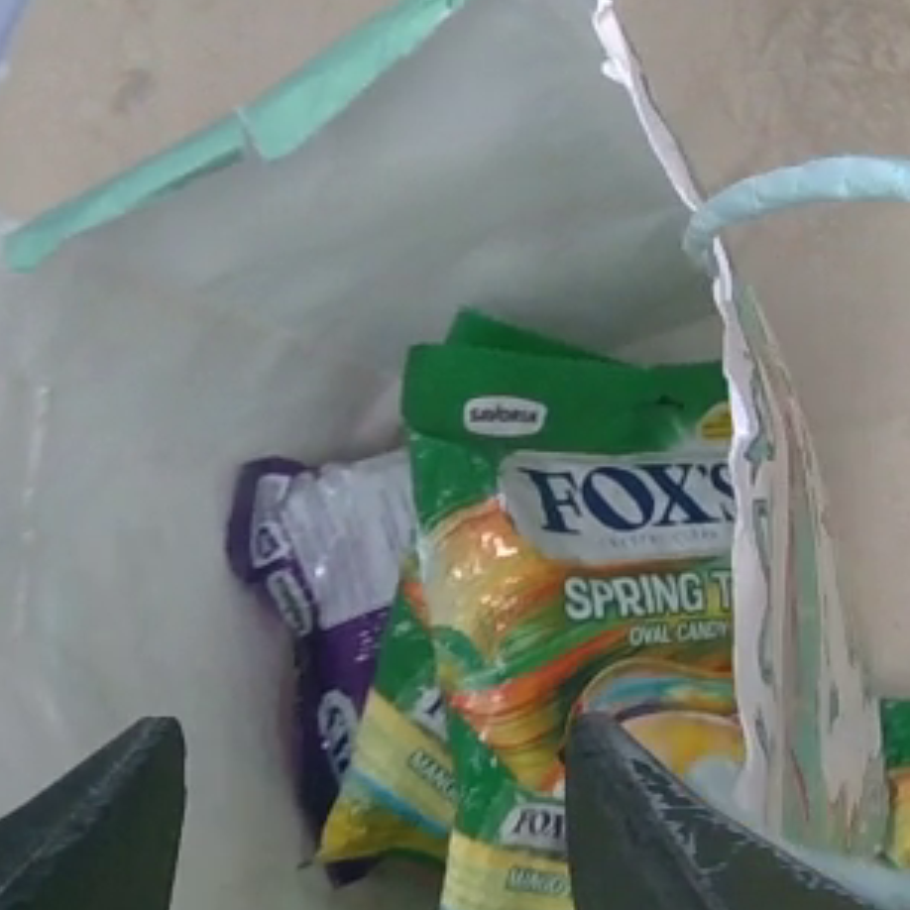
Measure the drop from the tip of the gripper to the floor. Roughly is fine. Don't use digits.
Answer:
two hundred seventy-six millimetres
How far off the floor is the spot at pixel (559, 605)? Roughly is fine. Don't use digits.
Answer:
one hundred fifty-three millimetres
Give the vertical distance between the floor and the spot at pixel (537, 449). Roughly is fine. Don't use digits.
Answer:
one hundred forty-six millimetres
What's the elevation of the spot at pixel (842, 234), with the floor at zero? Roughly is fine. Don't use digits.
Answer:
zero millimetres
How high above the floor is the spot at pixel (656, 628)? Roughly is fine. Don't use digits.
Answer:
one hundred forty-two millimetres
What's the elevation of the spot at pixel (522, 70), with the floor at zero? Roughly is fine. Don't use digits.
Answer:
two hundred thirty-two millimetres
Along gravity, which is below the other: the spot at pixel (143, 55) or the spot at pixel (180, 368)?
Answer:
the spot at pixel (143, 55)
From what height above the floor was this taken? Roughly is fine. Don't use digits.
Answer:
four hundred twenty-two millimetres
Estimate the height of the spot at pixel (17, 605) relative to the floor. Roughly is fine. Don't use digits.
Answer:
one hundred eighty-six millimetres
